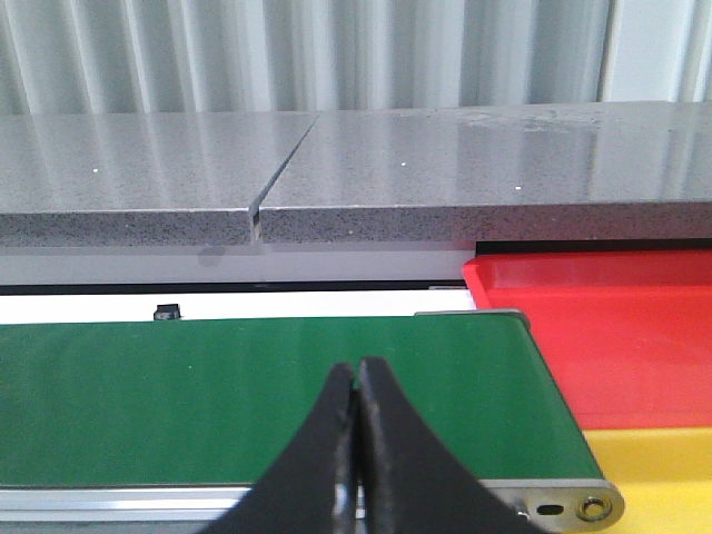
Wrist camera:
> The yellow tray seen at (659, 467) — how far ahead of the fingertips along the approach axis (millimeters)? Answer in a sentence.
For the fingertips to be even with the yellow tray seen at (659, 467), the arm must advance 151 millimeters.
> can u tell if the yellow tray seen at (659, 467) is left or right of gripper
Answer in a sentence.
For alignment with the yellow tray seen at (659, 467), the direction of travel is right.
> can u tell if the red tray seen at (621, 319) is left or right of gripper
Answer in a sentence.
Compared with the jaws, the red tray seen at (621, 319) is off to the right.
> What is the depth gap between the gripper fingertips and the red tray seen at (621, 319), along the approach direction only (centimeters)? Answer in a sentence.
Moving straight along its axis, the tool tip reaches the level of the red tray seen at (621, 319) after 32.8 centimeters.
